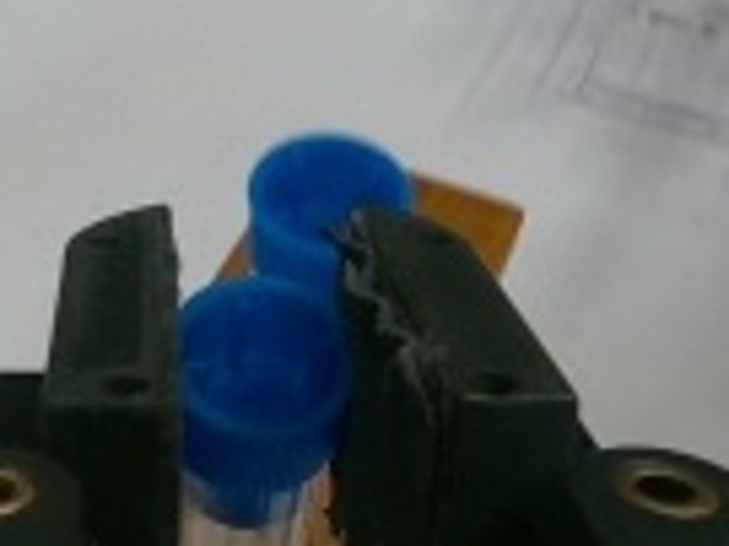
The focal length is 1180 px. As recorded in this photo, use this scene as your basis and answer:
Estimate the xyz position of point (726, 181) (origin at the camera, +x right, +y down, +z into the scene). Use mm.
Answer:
(94, -25, 337)

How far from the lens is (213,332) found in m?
0.093

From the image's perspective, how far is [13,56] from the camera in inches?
13.25

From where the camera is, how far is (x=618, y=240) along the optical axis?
1.025 ft

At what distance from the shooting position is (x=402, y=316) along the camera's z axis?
0.088m

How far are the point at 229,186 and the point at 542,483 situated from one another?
9.25 inches

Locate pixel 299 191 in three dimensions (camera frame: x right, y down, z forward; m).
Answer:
(-0.006, -0.007, 0.101)

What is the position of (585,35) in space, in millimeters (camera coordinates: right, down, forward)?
(66, -74, 383)

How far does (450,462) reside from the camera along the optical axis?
0.254 ft

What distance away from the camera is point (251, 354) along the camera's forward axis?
93mm

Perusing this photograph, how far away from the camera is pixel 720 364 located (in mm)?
286

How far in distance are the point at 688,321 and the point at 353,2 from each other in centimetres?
15.2

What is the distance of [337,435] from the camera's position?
0.092m

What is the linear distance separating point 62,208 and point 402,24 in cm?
13.6

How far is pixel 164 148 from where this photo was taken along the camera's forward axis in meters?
0.315
